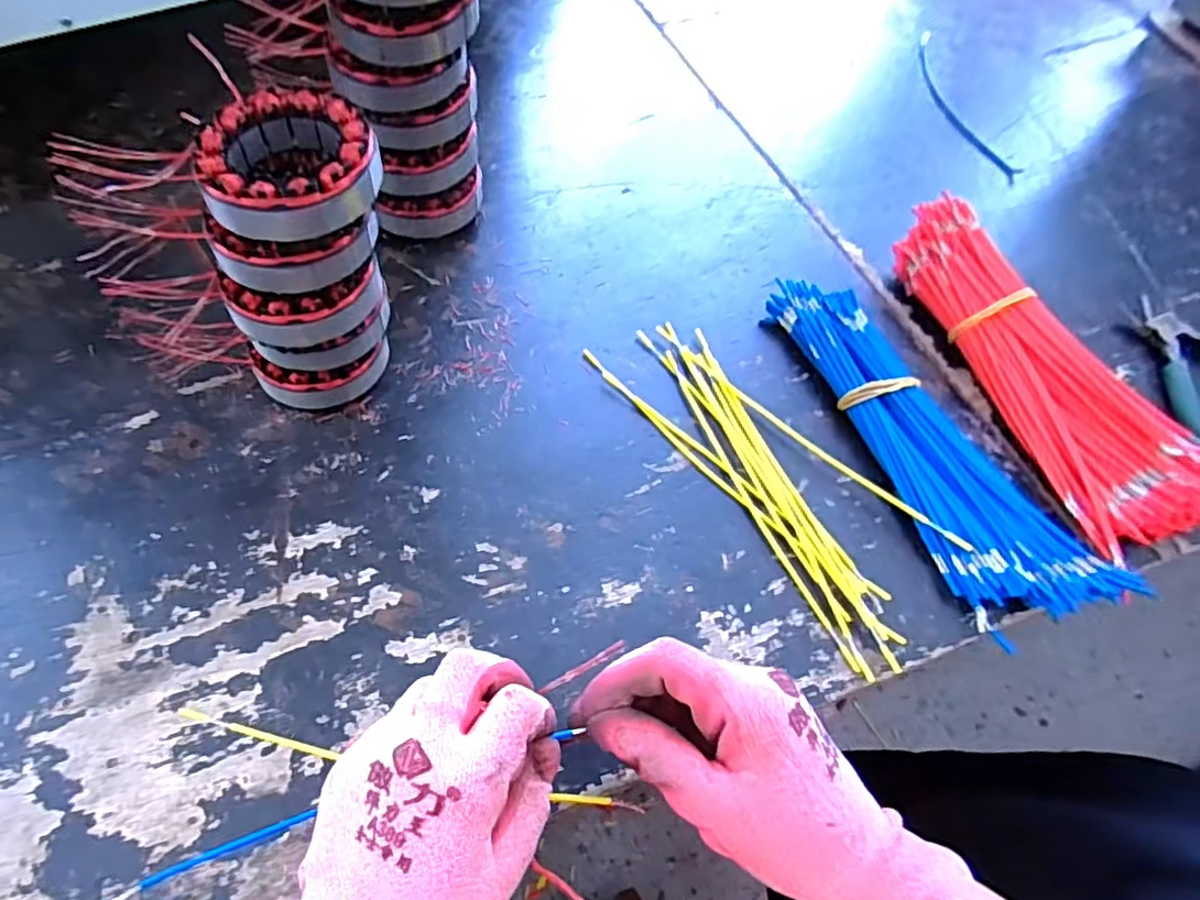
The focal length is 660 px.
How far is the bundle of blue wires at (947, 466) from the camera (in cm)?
40.9
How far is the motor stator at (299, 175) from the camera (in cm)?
32.7
